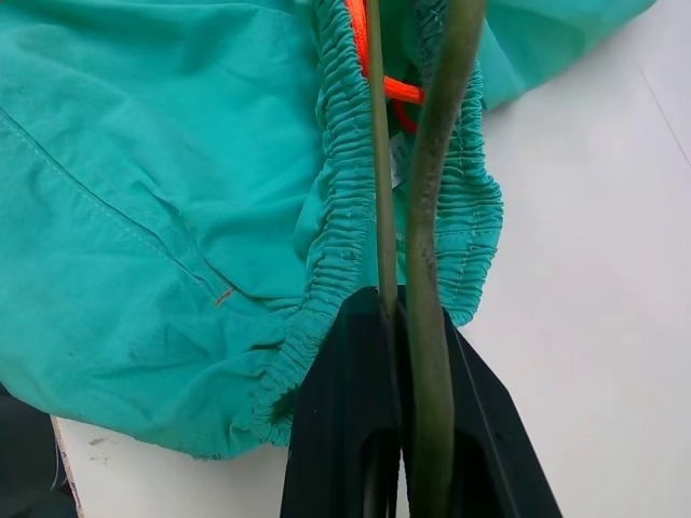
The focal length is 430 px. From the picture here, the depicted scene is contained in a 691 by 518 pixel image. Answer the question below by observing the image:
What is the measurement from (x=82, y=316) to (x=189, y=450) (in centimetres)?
4.6

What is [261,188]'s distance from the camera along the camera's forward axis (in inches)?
5.62

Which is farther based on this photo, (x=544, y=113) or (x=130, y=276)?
(x=544, y=113)

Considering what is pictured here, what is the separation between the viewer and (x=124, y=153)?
5.21 inches

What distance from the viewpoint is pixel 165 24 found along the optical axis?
0.471ft

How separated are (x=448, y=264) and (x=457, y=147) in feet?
0.11

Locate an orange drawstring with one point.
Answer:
[405,92]

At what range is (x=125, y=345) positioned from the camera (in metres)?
0.11

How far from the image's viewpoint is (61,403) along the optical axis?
0.11 metres

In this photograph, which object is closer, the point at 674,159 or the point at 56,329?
the point at 56,329

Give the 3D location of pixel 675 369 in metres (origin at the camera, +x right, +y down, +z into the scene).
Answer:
(0.176, 0.058, 0.224)

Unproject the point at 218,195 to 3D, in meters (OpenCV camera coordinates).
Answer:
(-0.040, -0.021, 0.137)

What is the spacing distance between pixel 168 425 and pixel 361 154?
0.09 m

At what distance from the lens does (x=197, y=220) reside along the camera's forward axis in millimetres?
130

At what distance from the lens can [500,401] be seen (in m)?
0.07

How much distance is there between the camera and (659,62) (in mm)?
283

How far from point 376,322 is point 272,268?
6.7 cm
